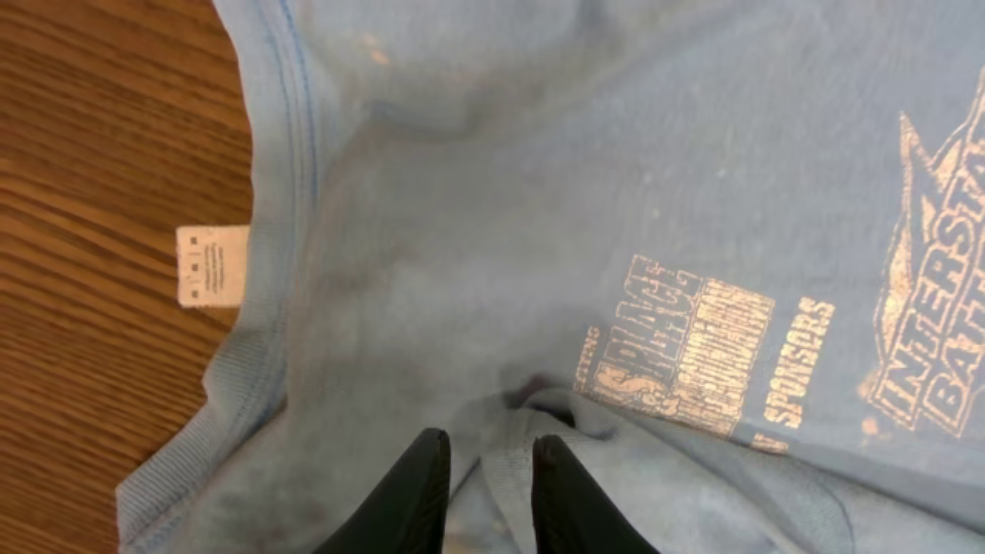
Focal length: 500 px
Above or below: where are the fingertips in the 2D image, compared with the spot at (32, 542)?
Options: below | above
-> above
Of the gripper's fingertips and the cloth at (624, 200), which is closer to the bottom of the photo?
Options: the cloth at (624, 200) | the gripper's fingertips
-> the gripper's fingertips
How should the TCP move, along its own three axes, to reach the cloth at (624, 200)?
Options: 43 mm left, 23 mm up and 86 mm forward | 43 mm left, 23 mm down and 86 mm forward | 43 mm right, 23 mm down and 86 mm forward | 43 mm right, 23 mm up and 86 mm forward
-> 43 mm right, 23 mm up and 86 mm forward
